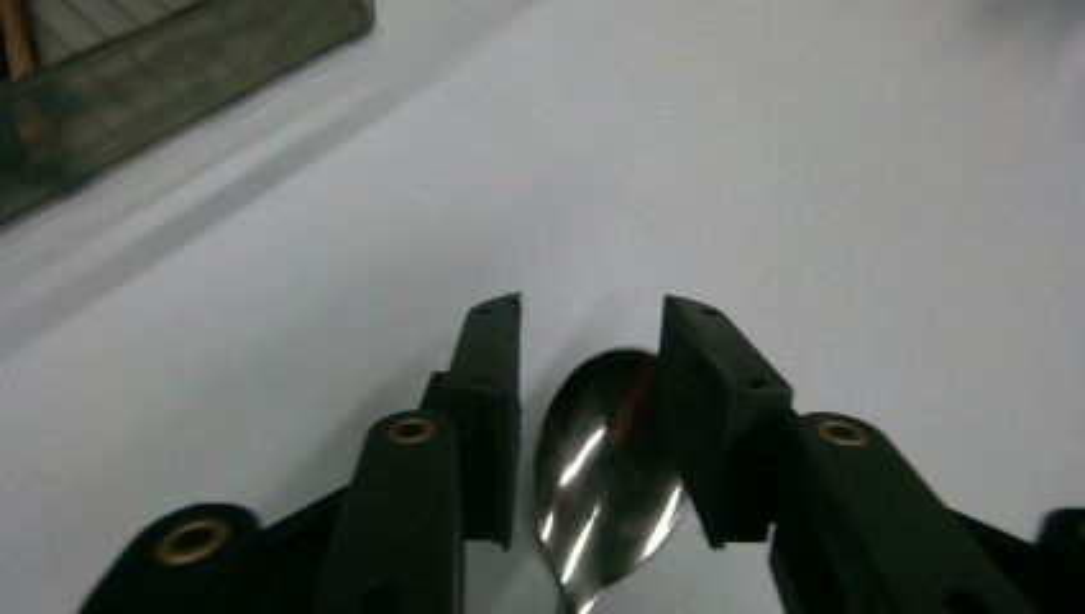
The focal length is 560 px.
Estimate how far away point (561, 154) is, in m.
0.178
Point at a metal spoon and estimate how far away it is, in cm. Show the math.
Pixel: (602, 495)
Edge pixels: (580, 367), (625, 574)
Size in pixels = √((625 − 580)² + (574 − 367)²) = 212 px
Real size ≈ 4.2 cm
Depth = focal length × real size / size in pixels = 560 × 4.2 / 212 = 11.1 cm
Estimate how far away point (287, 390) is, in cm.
13.3
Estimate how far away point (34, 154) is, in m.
0.133
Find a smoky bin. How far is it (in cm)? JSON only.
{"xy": [157, 95], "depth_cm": 14.7}
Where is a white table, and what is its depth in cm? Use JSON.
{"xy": [830, 154], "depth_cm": 19.4}
